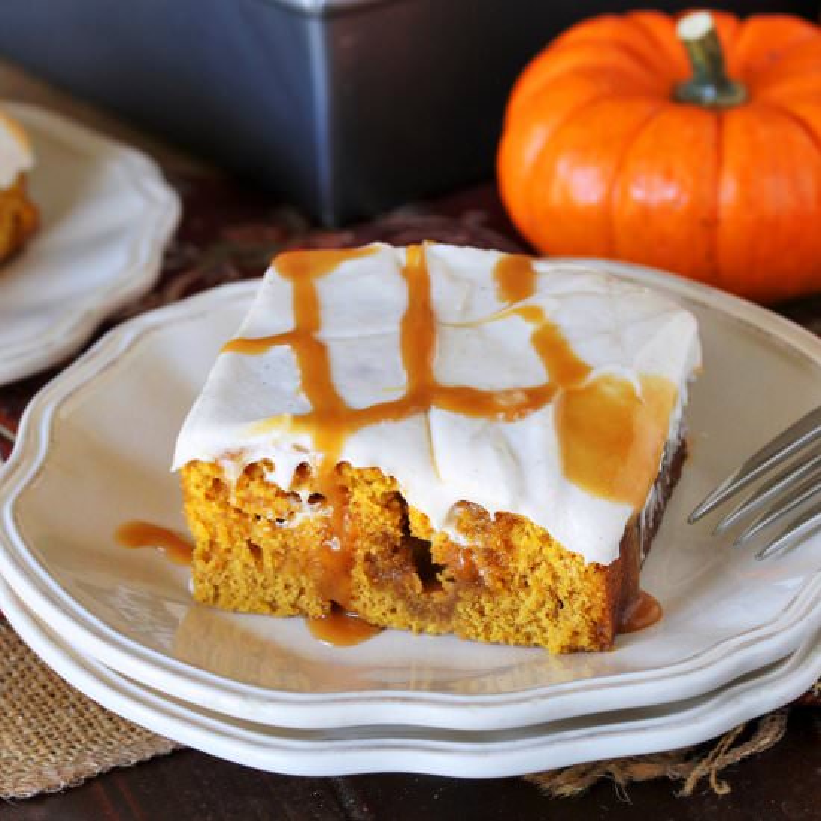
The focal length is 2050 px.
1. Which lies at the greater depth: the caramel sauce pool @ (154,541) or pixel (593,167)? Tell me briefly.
I'd go with pixel (593,167).
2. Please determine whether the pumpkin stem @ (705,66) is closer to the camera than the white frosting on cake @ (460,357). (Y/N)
N
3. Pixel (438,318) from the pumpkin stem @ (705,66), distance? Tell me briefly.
I'd say 121 mm.
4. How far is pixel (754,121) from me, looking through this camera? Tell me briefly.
Estimated at 448 mm.
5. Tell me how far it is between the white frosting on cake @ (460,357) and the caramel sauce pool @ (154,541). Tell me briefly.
~67 mm
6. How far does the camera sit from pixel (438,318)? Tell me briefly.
Around 372 mm.
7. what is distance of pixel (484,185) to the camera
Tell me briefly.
The depth is 531 mm.
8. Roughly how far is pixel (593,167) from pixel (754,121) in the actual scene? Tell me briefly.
Around 37 mm, point to point.
